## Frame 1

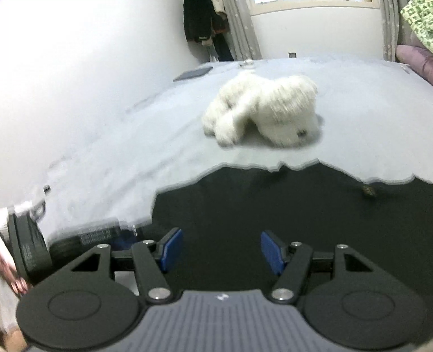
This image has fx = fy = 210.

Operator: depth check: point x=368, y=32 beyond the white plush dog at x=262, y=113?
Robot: yes
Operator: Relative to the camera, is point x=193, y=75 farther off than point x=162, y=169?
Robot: yes
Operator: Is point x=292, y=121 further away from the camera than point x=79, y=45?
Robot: no
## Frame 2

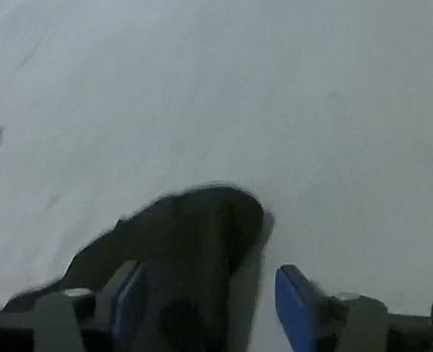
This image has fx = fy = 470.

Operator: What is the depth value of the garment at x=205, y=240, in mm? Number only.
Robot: 161
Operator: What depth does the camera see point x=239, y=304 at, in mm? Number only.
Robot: 157
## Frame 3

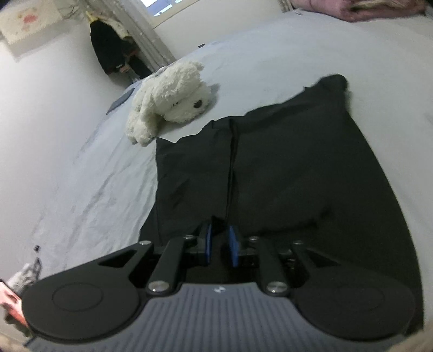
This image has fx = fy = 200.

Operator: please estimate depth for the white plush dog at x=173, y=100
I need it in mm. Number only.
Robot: 364
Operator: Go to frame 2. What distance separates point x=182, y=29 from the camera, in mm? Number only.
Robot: 347
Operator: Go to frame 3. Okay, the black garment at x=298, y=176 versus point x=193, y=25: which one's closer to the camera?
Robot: black garment at x=298, y=176
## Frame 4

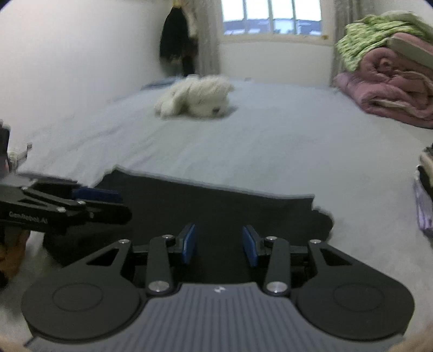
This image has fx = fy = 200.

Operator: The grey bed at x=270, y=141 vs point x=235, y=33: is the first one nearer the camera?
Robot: yes
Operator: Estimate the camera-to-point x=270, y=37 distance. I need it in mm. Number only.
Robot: 1910
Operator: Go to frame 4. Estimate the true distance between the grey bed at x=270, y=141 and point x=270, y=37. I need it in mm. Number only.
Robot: 2277
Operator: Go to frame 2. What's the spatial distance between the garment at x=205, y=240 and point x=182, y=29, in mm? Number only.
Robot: 229
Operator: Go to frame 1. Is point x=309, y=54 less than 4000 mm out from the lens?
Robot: yes
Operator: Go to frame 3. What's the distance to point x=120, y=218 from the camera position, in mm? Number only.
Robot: 296
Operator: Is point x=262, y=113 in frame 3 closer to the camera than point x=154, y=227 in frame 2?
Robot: no
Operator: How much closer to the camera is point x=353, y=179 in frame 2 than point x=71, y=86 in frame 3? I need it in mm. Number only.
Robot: 1297
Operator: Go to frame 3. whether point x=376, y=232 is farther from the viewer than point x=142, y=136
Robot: no
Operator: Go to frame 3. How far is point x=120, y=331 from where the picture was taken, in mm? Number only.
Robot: 38
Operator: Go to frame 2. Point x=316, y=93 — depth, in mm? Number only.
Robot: 223
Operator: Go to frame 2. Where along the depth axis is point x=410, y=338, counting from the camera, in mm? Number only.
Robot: 86
